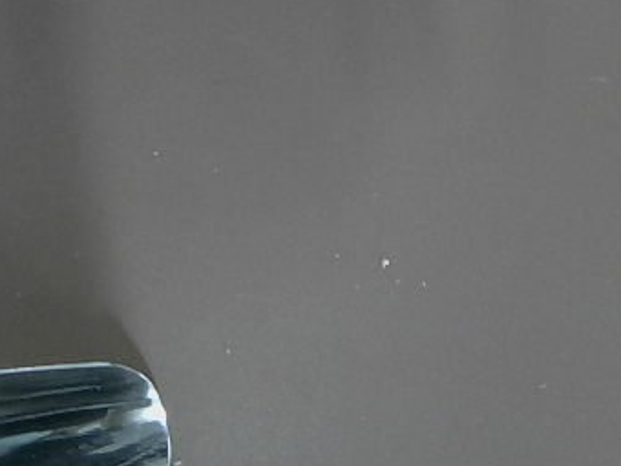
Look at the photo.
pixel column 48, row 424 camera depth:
12.6 inches.
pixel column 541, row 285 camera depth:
13.6 inches.
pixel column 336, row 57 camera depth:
12.7 inches.
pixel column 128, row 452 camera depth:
13.0 inches.
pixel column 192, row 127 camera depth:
12.6 inches.
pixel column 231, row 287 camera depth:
13.1 inches.
